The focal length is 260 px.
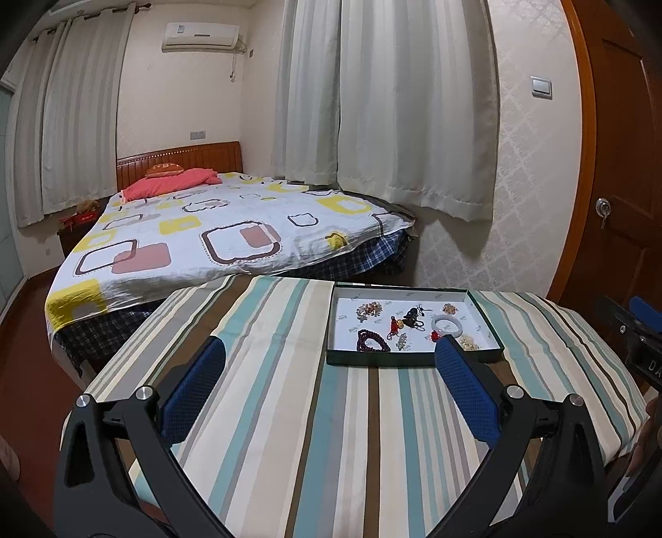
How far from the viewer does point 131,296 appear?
1.656 ft

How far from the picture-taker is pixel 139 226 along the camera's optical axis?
2.714 ft

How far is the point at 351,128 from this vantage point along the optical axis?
1167 mm

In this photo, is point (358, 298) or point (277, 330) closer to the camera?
point (277, 330)

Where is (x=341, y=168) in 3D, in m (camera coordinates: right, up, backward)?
(0.061, 0.550, -1.344)

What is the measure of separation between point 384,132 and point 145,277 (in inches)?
41.89

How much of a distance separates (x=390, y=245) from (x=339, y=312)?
1.859 ft

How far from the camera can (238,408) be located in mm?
300

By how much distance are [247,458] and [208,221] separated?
0.88 m

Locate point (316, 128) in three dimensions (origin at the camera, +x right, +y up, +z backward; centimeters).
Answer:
(-8.0, 78.1, -128.7)

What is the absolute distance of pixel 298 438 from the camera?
0.27 metres

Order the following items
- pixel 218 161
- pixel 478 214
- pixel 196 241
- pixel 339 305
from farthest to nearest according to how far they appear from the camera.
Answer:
pixel 218 161 → pixel 478 214 → pixel 196 241 → pixel 339 305

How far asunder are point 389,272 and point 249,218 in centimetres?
74.6

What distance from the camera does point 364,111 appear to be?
106.8 cm

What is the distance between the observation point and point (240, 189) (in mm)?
1593

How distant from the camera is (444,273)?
1.12 meters

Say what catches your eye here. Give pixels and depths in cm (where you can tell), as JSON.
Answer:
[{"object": "dark red bead bracelet", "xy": [372, 341]}, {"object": "shallow dark-rimmed box", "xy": [413, 359], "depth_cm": 37.8}, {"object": "pale jade bangle", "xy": [444, 322]}, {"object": "bed", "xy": [215, 236], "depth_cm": 78.4}, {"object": "striped table", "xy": [289, 414], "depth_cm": 30.3}, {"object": "black pendant", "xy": [413, 318], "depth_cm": 50.0}]

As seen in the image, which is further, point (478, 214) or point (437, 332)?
point (478, 214)
